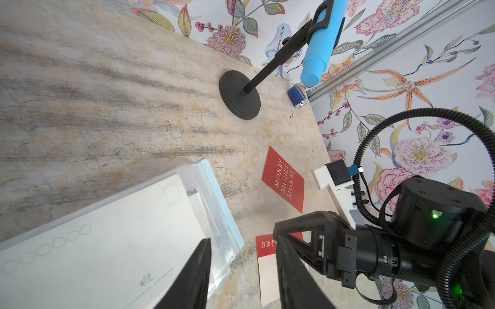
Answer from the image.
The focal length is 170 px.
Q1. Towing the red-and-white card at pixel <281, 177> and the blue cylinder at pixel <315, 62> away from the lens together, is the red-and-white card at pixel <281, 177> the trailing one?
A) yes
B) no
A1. B)

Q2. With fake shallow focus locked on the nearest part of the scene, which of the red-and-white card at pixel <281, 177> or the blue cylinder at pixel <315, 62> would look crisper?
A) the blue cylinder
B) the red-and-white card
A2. A)

